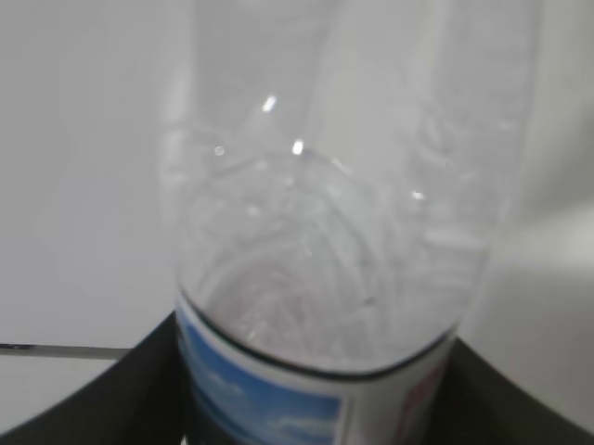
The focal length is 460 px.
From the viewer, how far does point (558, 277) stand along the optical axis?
6.61 inches

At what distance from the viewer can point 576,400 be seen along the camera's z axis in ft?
0.50

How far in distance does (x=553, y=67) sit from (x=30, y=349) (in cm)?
36.4

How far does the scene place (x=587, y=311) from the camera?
0.15 metres

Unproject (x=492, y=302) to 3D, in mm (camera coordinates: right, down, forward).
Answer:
(85, 42, 200)

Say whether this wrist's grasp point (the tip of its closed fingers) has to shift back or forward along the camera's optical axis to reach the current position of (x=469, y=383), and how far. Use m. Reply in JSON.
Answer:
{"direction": "back", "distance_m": 0.037}

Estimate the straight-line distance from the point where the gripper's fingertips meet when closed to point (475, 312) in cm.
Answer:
12.0

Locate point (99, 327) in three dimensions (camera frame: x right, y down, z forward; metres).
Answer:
(-0.145, 0.089, 0.338)

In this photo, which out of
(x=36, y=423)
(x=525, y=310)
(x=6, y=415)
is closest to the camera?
(x=36, y=423)

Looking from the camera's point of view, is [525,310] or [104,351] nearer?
[525,310]

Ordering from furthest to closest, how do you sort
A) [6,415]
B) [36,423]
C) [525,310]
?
[6,415]
[525,310]
[36,423]

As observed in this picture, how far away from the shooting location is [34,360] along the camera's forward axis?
32.8 centimetres

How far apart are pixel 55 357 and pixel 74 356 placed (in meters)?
0.01

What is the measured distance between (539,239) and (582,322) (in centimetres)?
3.6

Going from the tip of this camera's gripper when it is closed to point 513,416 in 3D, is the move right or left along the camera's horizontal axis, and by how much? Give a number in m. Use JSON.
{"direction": "right", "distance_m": 0.032}

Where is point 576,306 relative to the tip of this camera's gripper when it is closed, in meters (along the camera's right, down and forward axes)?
(0.094, 0.002, 0.037)

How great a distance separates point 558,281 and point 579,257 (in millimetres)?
12

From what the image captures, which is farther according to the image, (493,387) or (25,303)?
(25,303)

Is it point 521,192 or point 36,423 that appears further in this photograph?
point 521,192

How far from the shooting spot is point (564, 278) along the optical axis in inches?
6.50

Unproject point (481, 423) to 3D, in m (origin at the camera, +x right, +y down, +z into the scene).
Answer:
(0.030, 0.035, 0.074)

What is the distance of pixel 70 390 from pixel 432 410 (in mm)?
314

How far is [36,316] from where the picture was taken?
32.9 cm

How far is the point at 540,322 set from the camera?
172 mm

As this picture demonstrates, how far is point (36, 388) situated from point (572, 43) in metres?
0.38

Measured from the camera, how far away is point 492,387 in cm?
8.2

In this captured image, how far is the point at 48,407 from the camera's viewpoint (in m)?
0.32
